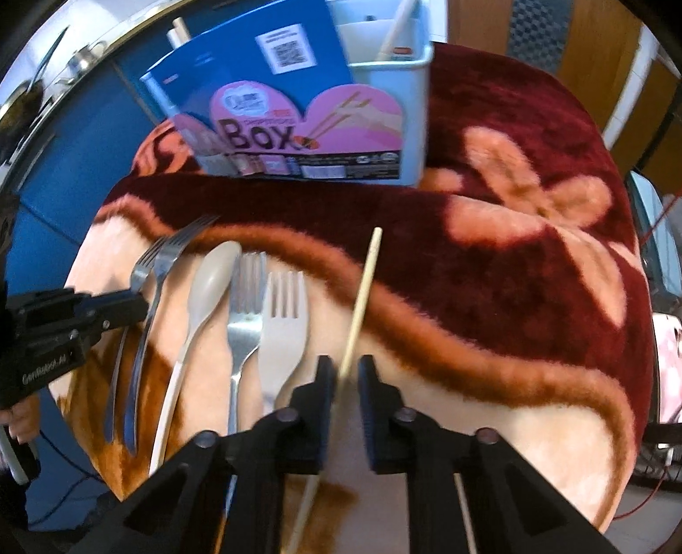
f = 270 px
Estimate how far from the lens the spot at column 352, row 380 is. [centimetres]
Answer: 11.7 centimetres.
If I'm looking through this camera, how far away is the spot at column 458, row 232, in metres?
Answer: 0.136 metres.
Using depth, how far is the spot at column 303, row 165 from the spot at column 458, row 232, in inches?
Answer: 3.9 inches.
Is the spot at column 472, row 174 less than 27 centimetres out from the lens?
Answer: Yes.
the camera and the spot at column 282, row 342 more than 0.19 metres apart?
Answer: No.
